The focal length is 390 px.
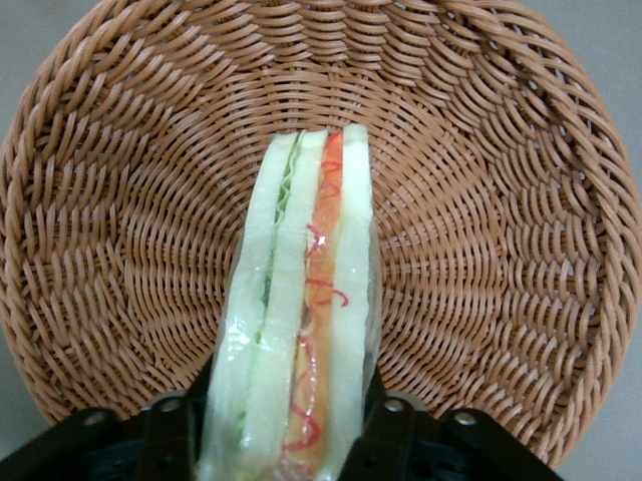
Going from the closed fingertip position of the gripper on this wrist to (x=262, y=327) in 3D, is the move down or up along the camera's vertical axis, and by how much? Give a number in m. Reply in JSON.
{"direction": "up", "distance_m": 0.025}

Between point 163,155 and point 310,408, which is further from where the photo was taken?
point 163,155

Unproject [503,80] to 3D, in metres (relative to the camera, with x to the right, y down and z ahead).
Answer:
(0.075, -0.069, 0.161)

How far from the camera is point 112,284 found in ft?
0.733

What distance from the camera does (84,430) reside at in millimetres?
101

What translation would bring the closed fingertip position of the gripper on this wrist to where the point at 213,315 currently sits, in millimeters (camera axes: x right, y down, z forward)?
(-52, -12, 61)

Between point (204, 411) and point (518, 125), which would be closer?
point (204, 411)

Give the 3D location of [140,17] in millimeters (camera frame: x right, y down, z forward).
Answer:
(-75, -94, 158)

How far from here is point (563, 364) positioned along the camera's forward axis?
18.3cm

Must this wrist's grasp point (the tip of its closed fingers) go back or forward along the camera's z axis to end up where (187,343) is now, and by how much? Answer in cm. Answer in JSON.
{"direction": "forward", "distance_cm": 6.4}

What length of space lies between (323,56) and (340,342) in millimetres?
141

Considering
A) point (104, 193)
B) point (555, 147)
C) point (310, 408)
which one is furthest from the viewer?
point (104, 193)

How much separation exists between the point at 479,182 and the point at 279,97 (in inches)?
4.41

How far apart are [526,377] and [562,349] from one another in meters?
0.024

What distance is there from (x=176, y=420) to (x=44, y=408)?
0.139m

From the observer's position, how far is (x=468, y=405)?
8.52 inches

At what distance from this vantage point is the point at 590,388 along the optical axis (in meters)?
0.171

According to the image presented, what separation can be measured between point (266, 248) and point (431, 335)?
0.120 metres

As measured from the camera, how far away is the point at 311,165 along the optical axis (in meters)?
0.163

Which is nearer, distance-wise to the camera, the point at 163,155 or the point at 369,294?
the point at 369,294

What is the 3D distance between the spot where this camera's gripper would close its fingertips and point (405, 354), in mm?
83

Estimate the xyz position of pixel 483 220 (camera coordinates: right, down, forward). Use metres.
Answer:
(0.084, -0.013, 0.203)

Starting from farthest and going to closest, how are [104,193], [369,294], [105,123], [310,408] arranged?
[104,193] > [105,123] > [369,294] > [310,408]

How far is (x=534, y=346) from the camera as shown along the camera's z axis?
196mm

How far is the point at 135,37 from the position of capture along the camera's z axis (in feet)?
0.542

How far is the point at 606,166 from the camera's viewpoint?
15.5 centimetres
